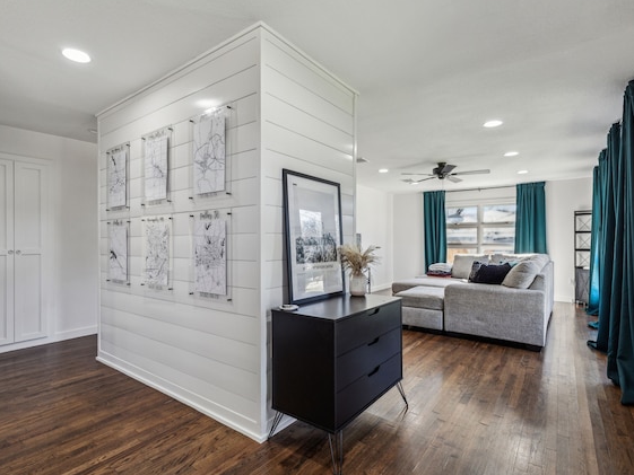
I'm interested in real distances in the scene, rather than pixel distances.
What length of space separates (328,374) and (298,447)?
566mm

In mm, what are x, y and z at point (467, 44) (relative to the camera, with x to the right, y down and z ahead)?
(971, -1252, 2305)

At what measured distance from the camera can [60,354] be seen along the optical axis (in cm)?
363

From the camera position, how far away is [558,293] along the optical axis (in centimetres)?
701

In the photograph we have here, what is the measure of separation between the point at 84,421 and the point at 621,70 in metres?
4.54

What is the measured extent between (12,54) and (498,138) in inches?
187

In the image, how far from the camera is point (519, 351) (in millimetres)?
3922

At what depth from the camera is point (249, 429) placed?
7.13 feet

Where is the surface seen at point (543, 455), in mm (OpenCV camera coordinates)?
(1269, 1228, 2016)

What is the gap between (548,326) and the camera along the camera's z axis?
16.3 ft

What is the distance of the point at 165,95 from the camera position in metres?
2.77

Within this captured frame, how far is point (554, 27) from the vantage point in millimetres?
2138

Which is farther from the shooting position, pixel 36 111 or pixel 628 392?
pixel 36 111

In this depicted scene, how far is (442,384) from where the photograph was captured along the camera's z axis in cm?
300

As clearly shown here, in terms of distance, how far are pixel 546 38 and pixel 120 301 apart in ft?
12.7

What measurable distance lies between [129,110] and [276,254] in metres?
2.11

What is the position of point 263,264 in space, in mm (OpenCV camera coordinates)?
(-323, 164, 2112)

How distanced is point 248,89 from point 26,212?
11.3 feet

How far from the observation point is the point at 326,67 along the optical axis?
260cm

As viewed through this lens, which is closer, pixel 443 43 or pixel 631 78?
pixel 443 43

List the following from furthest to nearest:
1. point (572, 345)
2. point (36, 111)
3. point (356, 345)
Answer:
point (572, 345), point (36, 111), point (356, 345)

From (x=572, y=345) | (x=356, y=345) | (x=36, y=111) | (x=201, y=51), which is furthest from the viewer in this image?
(x=572, y=345)

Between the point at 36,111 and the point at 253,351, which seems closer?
the point at 253,351
